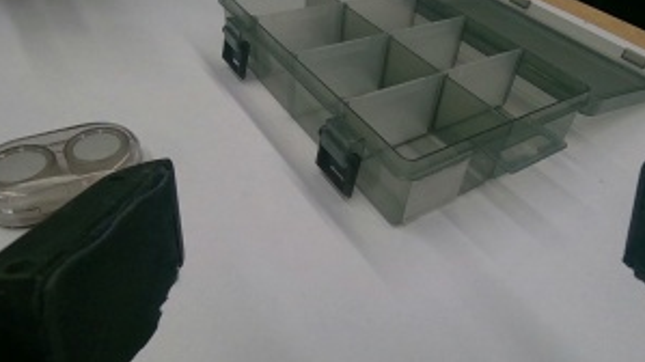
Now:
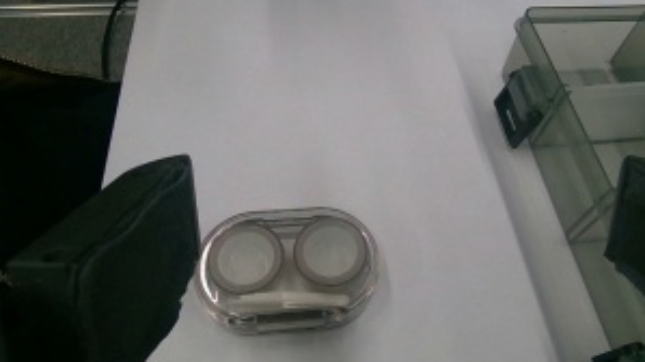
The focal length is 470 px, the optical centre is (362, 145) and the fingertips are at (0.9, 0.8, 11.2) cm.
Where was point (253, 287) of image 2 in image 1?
[25, 179]
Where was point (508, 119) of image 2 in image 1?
[233, 62]
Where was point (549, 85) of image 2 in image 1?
[245, 21]
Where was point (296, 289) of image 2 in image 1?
[65, 173]
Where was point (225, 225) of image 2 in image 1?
out of view
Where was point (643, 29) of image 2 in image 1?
out of view
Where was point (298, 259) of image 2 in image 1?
[68, 156]
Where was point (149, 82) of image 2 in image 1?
out of view
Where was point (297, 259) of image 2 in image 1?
[67, 156]
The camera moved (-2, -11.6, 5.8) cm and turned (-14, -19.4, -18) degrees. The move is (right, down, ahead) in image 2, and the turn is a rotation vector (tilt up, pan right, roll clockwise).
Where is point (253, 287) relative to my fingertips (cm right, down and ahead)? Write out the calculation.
Match in image 1: (25, 179)
Lens distortion: small
Corrected for the turn = (25, 179) rotated by (14, 19.4, 18) degrees = (238, -3)
Disparity in y = -3 − 287 = -290 px
Pixels from centre = -3 − 145 = -148 px
Depth = (focal length × move down − pixels from centre × move ahead) / disparity = (470 × (-11.6) − (-148) × 5.8) / (-290) = (-5452 − (-858.4)) / (-290) = -4593.6 / (-290) = 15.8 cm
Right of the camera = (x − centre x) × depth / focal length = (253 − 362) × 15.8 / 470 = -3.7 cm
Down from the camera = (y − centre y) × depth / focal length = (287 − 145) × 15.8 / 470 = 4.8 cm
Offset = (right, down, depth) − fingertips = (-3.7, 4.8, 15.8) − (0.9, 0.8, 11.2) = (-4.6, 4.0, 4.6) cm
Would closing now pinch that exact spot? no
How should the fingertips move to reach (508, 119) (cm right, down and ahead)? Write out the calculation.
Match in image 1: (233, 62)
Lens distortion: small
Corrected for the turn = (233, 62) rotated by (14, 19.4, 18) degrees = (442, -73)
Disparity in y = -73 − 119 = -192 px
Pixels from centre = -73 − 145 = -218 px
Depth = (focal length × move down − pixels from centre × move ahead) / disparity = (470 × (-11.6) − (-218) × 5.8) / (-192) = (-5452 − (-1264.4)) / (-192) = -4187.6 / (-192) = 21.8 cm
Right of the camera = (x − centre x) × depth / focal length = (508 − 362) × 21.8 / 470 = 6.8 cm
Down from the camera = (y − centre y) × depth / focal length = (119 − 145) × 21.8 / 470 = -1.2 cm
Offset = (right, down, depth) − fingertips = (6.8, -1.2, 21.8) − (0.9, 0.8, 11.2) = (5.9, -2.0, 10.6) cm
Would closing now pinch that exact spot? no
